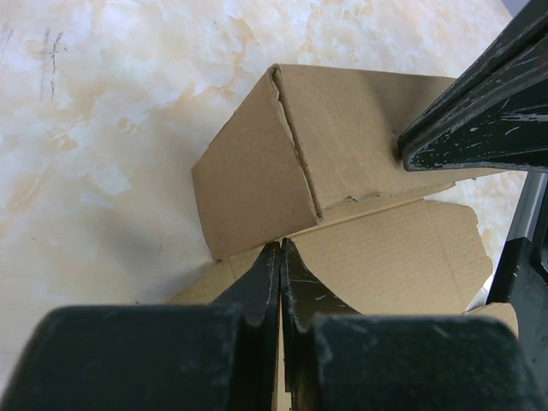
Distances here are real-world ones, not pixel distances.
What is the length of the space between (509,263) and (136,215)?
0.316 metres

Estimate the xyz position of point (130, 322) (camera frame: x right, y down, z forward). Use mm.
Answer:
(-15, 12, 34)

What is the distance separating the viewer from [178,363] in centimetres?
3.1

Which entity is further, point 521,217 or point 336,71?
point 521,217

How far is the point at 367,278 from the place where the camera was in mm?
213

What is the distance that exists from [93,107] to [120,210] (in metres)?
0.053

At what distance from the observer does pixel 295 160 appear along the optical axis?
0.330ft

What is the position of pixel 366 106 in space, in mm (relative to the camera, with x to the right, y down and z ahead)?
(32, -37, 124)

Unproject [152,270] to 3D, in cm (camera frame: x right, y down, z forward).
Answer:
(-5.9, 3.0, 15.6)

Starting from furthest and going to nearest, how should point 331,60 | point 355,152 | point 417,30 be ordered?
point 417,30, point 331,60, point 355,152

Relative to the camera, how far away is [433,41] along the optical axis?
342 mm

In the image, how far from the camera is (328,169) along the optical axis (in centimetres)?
10.6

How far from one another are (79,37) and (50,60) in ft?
0.067

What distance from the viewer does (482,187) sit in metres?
0.310

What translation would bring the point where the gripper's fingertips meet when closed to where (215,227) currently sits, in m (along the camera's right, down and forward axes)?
(-0.031, -0.009, 0.010)

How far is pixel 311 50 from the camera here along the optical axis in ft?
0.815

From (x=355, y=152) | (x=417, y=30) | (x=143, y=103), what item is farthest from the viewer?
(x=417, y=30)

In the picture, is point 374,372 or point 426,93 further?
point 426,93

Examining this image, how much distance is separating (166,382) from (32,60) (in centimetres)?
18.4

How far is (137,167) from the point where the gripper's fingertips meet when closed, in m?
0.082

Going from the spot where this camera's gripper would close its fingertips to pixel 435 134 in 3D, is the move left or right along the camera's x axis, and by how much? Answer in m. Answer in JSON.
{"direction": "right", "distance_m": 0.054}

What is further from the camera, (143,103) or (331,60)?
(331,60)

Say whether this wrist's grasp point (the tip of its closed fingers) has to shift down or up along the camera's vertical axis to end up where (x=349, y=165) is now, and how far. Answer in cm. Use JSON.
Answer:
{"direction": "up", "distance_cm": 3.3}

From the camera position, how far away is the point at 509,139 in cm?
11.4

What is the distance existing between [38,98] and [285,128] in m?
0.125

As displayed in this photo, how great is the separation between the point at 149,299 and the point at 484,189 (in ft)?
0.995

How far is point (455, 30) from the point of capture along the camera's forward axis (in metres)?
0.372
